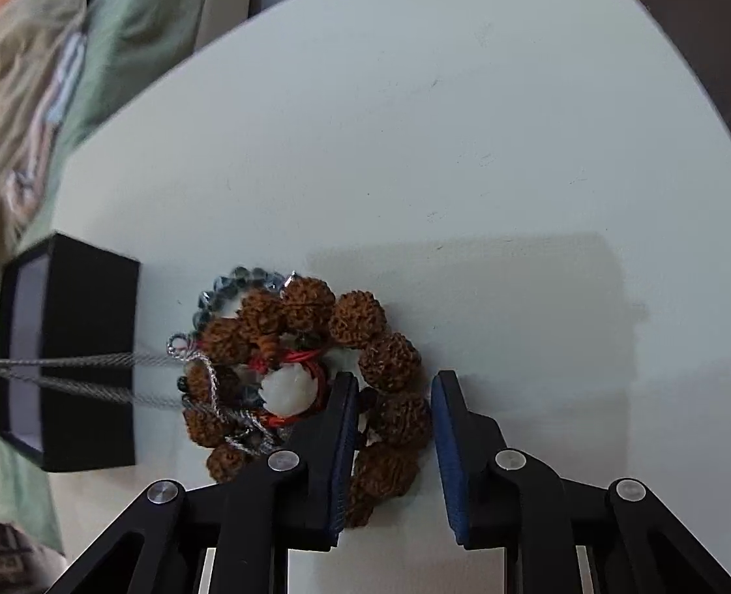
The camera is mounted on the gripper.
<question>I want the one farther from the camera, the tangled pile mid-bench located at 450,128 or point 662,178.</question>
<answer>The tangled pile mid-bench located at 450,128.</answer>
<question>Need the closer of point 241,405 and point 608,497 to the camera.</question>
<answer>Point 608,497.</answer>
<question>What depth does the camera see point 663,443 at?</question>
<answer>About 8.9cm.</answer>
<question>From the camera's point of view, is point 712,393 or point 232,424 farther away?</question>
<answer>Point 232,424.</answer>
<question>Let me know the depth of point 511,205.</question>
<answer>About 12.4cm.</answer>
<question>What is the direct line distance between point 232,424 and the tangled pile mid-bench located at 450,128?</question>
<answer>About 13.6cm.</answer>
